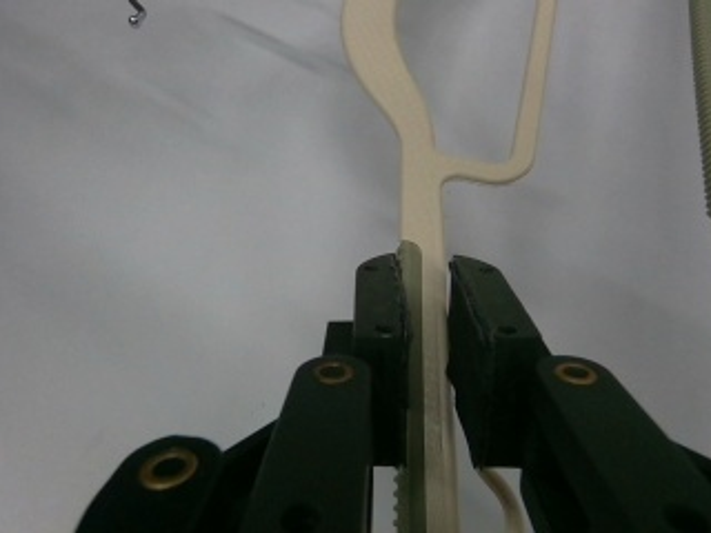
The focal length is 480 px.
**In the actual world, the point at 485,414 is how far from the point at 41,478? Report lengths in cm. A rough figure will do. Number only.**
15

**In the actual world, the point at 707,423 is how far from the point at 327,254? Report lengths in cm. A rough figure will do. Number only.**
12

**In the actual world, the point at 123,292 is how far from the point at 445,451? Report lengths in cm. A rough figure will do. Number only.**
13

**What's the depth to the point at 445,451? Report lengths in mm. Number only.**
82

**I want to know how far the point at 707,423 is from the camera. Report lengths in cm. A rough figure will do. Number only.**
13

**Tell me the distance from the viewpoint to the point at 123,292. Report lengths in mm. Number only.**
172

